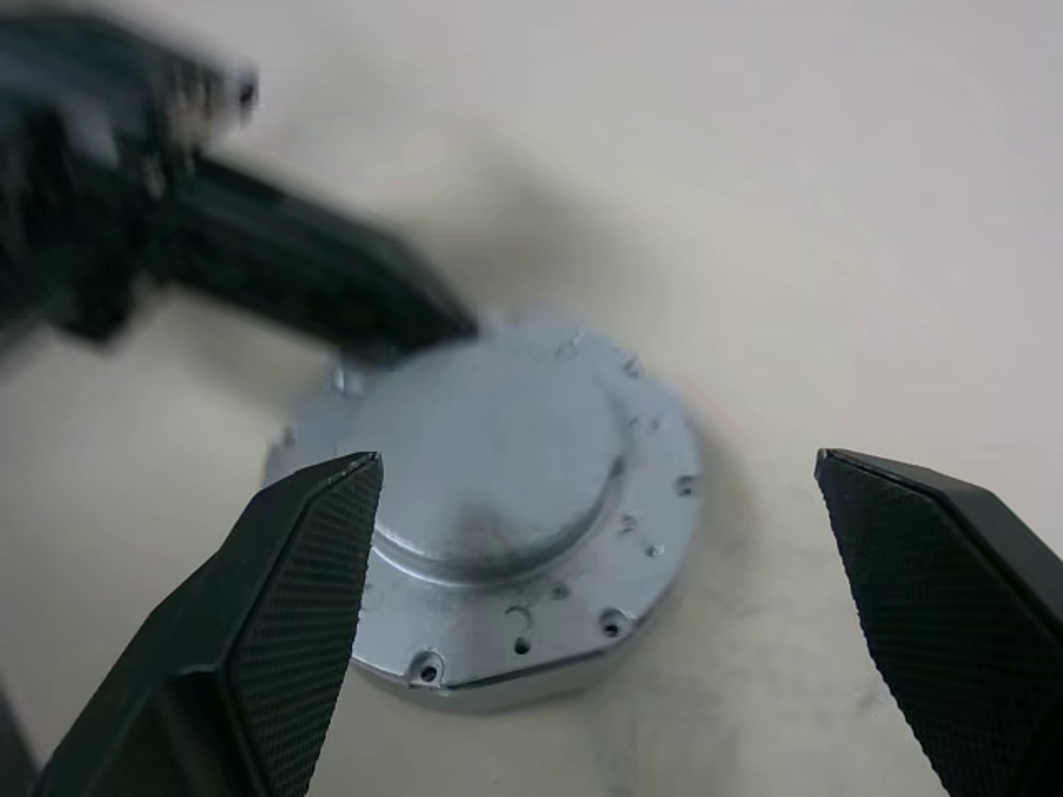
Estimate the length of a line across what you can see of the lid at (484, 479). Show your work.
Actual size ≈ 8.0 cm
Endpoints: (447, 346), (547, 698)
Apparent size = √((547 - 447)² + (698 - 346)²) = 366 px
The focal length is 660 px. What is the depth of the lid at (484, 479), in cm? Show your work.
Depth = focal length · actual size / apparent size = 660 · 8.0 / 366 = 14.4 cm
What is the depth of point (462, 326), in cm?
15.6
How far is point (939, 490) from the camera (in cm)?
7.4
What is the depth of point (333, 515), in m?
0.079
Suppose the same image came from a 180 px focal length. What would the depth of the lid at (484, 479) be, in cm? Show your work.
Depth = focal length · actual size / apparent size = 180 · 8.0 / 366 = 3.9 cm
